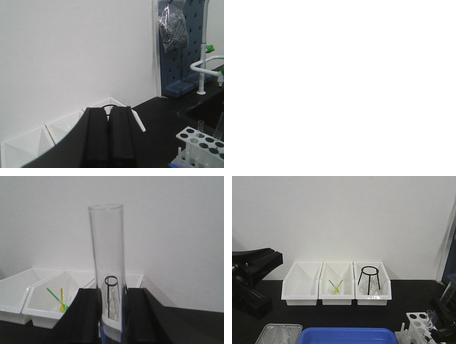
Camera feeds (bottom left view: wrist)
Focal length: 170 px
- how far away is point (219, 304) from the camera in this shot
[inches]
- 21.5 in from the camera.
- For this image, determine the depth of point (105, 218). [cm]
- Its depth is about 9.8 cm.
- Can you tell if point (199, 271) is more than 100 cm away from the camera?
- No
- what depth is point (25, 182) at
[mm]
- Estimated at 665 mm.
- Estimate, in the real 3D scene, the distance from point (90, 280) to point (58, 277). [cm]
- 11.5 cm
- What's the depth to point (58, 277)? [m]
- Around 0.622 m.
